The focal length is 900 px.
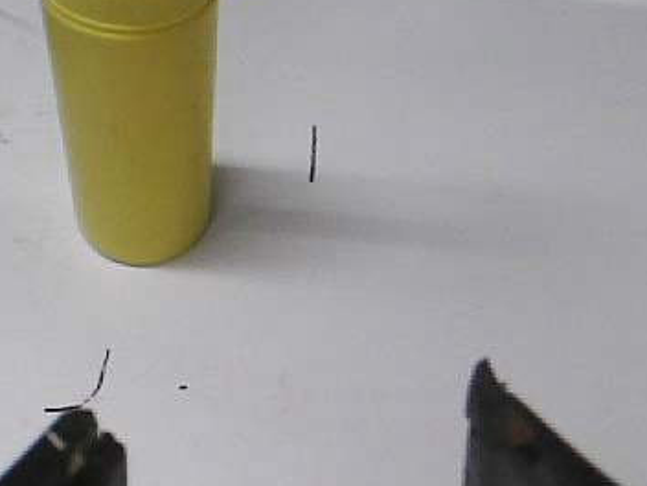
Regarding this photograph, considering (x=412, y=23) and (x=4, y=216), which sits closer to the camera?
(x=4, y=216)

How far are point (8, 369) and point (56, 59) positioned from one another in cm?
13.6

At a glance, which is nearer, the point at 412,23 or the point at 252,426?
the point at 252,426

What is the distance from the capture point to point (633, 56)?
1.760 ft

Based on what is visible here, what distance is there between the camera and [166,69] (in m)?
0.311

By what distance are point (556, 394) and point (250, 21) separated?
0.264 m

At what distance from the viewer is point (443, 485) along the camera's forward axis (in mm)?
373

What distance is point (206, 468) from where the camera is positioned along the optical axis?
36.2cm

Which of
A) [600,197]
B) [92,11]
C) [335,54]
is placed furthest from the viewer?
[335,54]

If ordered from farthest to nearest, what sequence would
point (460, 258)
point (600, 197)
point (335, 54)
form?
point (335, 54)
point (600, 197)
point (460, 258)

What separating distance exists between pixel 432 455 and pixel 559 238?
0.136 m

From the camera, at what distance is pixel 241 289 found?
41.2 cm

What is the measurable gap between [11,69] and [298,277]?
19.3 centimetres

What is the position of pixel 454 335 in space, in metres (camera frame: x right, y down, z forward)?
(0.059, 0.042, 0.413)

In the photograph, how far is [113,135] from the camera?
1.098 ft

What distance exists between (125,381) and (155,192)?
81 mm

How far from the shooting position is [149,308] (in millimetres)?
400

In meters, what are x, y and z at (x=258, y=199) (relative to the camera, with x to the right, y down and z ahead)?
(-0.032, -0.021, 0.443)

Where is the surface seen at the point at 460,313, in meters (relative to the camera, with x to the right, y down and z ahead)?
(0.063, 0.032, 0.421)

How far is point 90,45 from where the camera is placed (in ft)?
0.979

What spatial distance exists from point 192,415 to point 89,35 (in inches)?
6.40

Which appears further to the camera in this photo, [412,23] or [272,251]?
[412,23]

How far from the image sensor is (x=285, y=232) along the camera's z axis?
434 millimetres
